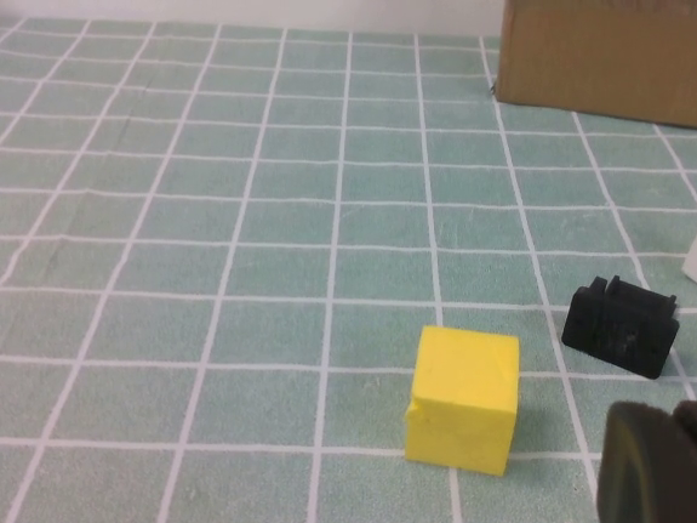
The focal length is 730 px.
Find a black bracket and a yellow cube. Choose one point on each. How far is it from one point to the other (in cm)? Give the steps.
Black bracket: at (623, 324), depth ≈ 29.0 cm
Yellow cube: at (462, 413), depth ≈ 24.0 cm
Gap across the image ≈ 7.4 cm
Depth gap = 29.0 - 24.0 = 5.0 cm
Total distance = √(gap across the image² + depth gap²) = √(7.4² + 5.0²) = 8.9 cm
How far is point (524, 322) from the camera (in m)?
0.319
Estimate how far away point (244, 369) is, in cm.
29.3
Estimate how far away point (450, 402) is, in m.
0.238
